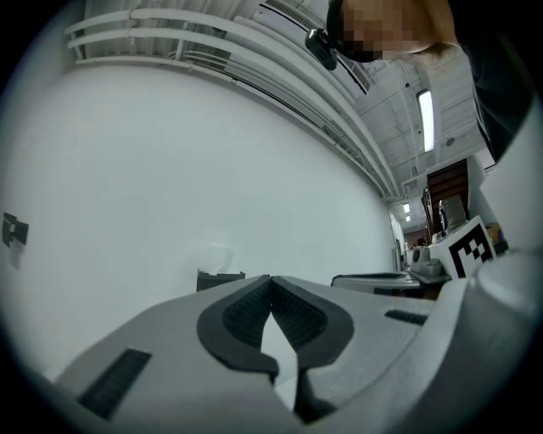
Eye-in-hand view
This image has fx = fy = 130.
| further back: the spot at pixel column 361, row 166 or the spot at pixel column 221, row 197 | The spot at pixel column 361, row 166 |
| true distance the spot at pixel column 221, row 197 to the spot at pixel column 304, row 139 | 107.8cm |
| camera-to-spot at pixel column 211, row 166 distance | 57.6cm |
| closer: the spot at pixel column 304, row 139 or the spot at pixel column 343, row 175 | The spot at pixel column 304, row 139 |
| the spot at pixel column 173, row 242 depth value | 41.3cm |
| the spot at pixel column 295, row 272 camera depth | 68.5cm |
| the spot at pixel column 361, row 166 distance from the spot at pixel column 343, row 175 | 66.4cm |
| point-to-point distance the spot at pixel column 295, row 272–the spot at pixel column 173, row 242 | 61.9cm |
